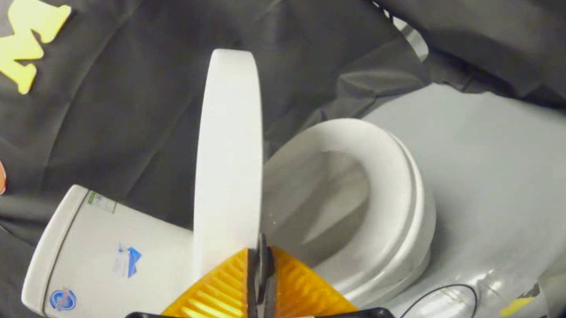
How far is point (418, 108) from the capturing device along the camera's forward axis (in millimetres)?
838

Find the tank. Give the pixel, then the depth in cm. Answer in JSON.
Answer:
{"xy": [103, 256], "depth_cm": 34.5}

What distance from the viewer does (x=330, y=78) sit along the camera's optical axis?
102.3cm

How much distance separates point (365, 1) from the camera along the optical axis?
0.74m

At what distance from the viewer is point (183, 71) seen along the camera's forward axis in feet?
2.69

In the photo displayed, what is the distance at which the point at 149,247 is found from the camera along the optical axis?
1.476 ft

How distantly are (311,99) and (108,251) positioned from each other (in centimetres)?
97.9

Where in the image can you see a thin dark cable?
[476,299]

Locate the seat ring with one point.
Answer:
(377,151)

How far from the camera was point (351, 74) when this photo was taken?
3.350 ft

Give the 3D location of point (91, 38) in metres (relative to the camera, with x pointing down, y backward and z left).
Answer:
(-0.486, -0.586, 0.663)

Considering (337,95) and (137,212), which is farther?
(337,95)

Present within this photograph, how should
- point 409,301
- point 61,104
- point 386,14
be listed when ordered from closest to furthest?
point 409,301
point 61,104
point 386,14

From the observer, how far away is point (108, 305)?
263 mm

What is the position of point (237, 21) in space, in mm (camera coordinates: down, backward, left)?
(-584, -790, 156)

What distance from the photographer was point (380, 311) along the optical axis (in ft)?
0.23

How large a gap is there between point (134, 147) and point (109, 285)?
71.6cm

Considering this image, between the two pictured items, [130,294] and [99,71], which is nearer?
[130,294]

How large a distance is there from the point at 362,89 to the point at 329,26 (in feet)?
1.17

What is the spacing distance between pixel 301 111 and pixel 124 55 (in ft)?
2.56
